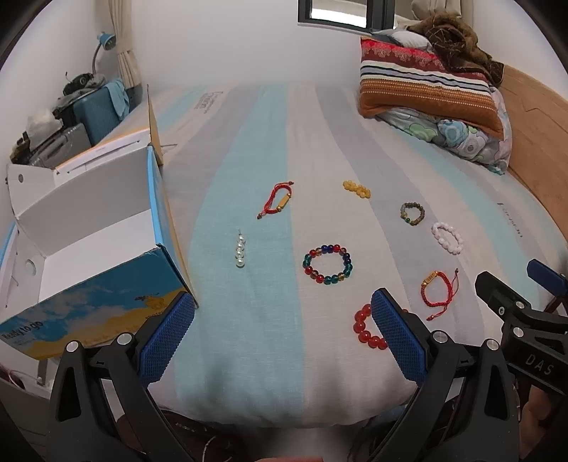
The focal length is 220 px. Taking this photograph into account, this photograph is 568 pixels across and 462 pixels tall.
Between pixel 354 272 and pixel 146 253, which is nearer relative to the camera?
pixel 146 253

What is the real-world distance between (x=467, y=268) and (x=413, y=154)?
1.512ft

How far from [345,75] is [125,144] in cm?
115.3

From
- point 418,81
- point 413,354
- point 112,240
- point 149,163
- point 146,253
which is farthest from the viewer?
point 418,81

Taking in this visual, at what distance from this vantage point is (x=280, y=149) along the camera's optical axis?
0.525 m

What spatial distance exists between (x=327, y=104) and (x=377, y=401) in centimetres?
103.3

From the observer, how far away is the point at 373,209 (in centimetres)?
36.6

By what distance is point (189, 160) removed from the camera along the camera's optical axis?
483mm

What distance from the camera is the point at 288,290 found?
0.261 metres

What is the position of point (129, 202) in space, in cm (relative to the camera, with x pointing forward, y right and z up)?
(31.7, -27.1, 5.5)

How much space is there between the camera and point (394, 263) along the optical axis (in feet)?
0.946

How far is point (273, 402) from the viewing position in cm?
17.3

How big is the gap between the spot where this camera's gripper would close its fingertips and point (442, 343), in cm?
9.5

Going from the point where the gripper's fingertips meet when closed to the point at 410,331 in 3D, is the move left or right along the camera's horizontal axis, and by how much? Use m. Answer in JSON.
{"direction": "right", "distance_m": 0.051}

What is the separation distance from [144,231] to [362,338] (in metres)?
0.358

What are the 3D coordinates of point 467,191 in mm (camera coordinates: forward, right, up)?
(446, 528, 120)

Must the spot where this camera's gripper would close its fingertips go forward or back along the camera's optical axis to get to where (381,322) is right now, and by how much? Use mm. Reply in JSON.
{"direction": "back", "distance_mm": 36}

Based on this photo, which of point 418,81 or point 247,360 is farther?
point 418,81

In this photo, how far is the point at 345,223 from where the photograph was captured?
339 millimetres

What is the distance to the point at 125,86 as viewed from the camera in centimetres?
78.1

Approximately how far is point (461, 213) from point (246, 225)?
1.540ft

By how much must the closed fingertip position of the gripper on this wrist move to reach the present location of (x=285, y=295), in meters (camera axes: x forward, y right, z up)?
(0.125, 0.005, -0.040)

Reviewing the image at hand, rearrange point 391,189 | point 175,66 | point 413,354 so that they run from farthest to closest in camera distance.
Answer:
point 175,66, point 391,189, point 413,354

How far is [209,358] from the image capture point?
20.0 centimetres

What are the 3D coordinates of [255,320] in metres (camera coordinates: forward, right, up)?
(0.233, -0.030, -0.098)

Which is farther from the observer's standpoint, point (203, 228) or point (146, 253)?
point (203, 228)

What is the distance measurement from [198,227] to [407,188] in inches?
16.93
